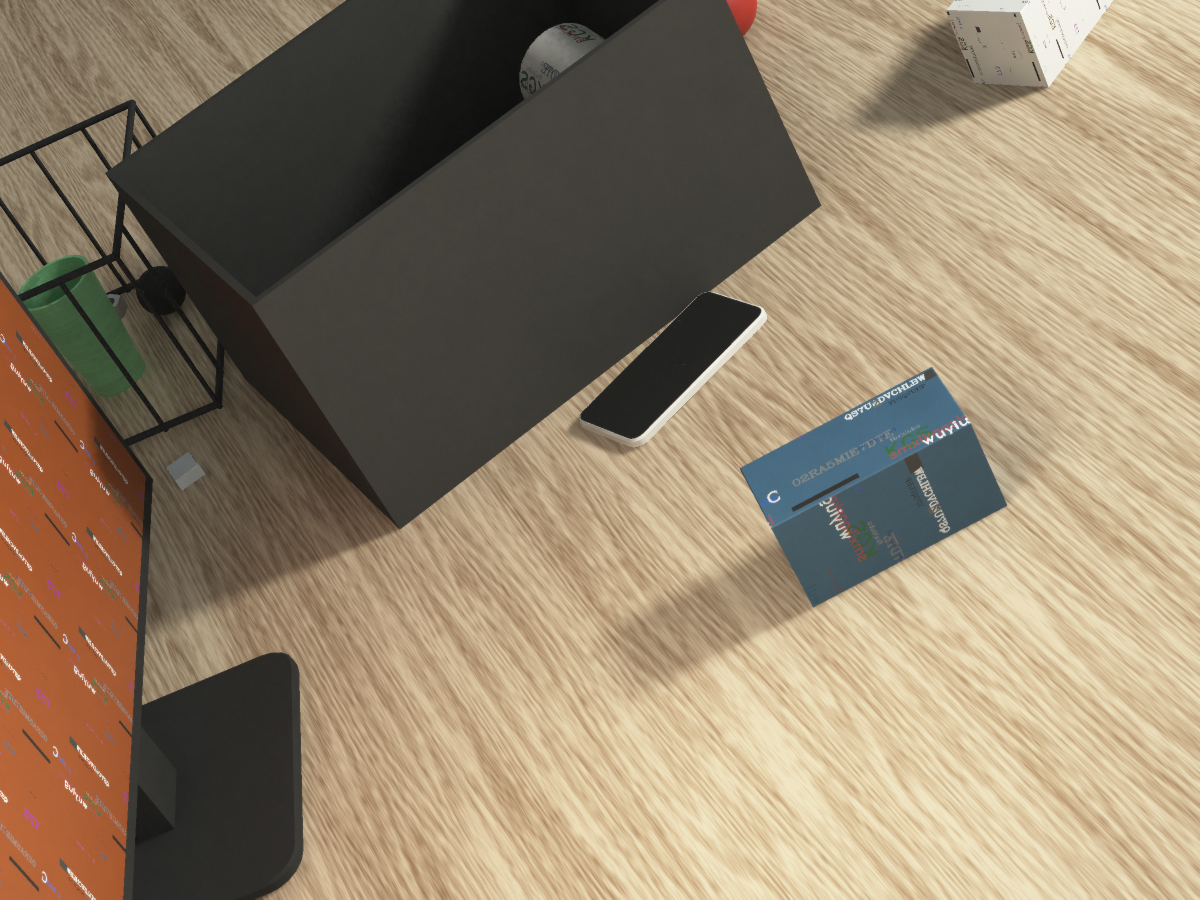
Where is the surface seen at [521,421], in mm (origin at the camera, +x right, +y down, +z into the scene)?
(-57, -21, 1825)

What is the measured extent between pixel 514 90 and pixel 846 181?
1.044 ft

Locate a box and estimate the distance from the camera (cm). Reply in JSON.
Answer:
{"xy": [874, 486], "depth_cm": 152.9}

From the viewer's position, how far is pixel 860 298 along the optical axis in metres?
1.781

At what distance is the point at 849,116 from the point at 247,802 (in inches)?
28.34

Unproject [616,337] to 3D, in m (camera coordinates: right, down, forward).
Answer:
(0.012, -0.082, 1.838)

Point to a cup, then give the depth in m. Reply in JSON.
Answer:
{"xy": [78, 331], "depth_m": 2.063}

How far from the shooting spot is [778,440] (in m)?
1.704

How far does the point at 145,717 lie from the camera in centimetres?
175.8

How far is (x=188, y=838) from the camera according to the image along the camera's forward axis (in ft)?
5.396

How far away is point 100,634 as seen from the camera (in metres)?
1.644

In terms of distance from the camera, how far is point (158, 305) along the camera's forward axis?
2149mm

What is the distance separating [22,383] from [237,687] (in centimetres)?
25.6

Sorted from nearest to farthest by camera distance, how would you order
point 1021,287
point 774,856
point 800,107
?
point 774,856
point 1021,287
point 800,107

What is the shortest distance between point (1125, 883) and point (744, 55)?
72.0cm

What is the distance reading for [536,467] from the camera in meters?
1.796

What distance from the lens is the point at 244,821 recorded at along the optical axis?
5.359 feet

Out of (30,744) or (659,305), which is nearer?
(30,744)

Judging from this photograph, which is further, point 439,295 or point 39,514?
point 439,295
